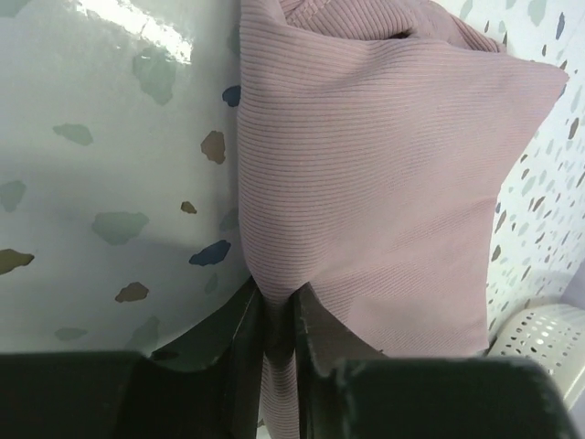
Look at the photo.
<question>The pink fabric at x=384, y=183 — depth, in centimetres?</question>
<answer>14.8 cm</answer>
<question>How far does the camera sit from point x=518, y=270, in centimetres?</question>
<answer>38.8 cm</answer>
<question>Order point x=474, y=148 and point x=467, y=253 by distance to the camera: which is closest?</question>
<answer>Point x=474, y=148</answer>
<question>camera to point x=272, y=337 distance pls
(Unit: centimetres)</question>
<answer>13.4 cm</answer>
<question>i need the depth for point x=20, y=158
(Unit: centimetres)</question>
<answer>8.6 cm</answer>
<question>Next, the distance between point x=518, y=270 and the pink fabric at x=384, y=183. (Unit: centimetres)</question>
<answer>32.4 cm</answer>
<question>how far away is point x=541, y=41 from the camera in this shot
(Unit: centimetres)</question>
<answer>21.4 cm</answer>
